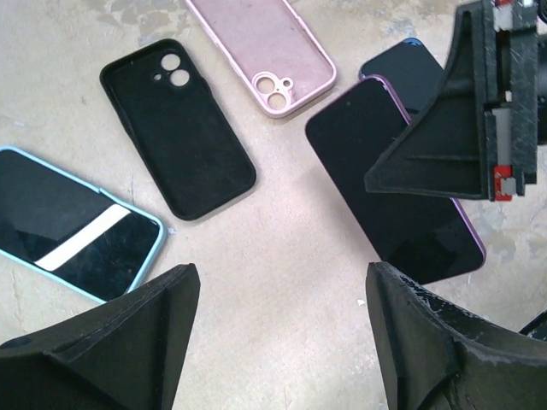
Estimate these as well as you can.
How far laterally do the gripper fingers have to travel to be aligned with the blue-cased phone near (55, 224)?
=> 18 cm left
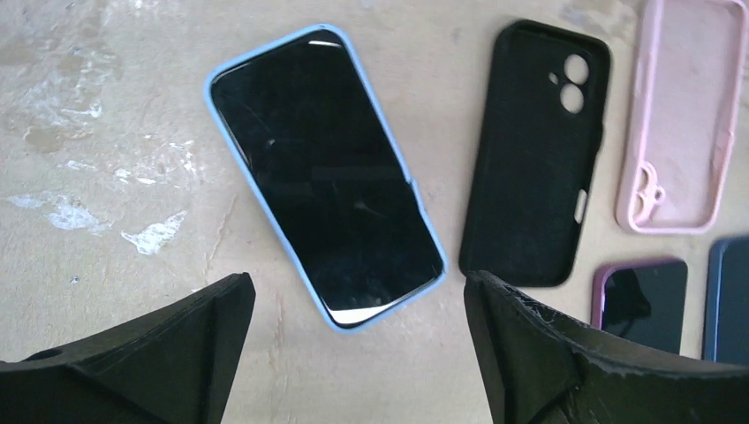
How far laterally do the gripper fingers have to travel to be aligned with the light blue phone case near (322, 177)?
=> 2 cm left
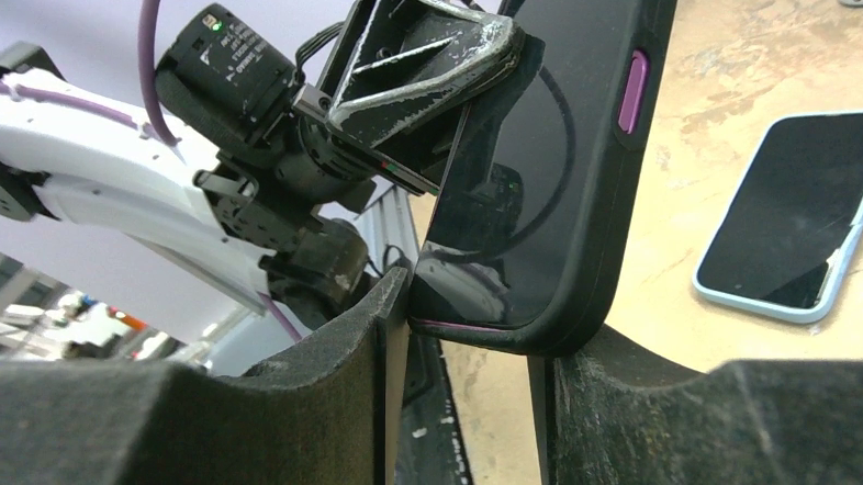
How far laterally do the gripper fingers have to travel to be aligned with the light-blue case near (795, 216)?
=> 20 cm right
